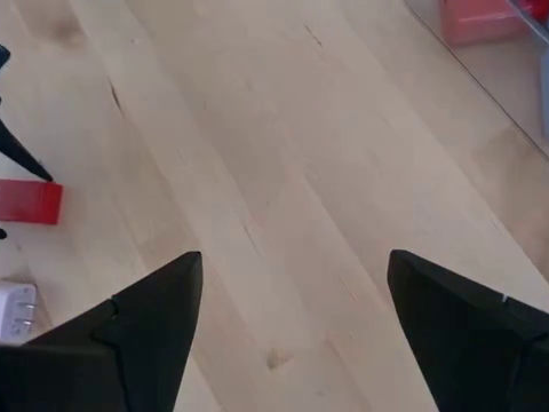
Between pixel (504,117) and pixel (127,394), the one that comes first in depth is pixel (127,394).
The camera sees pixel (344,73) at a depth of 0.280 metres.
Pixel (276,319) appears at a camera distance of 0.263 metres.
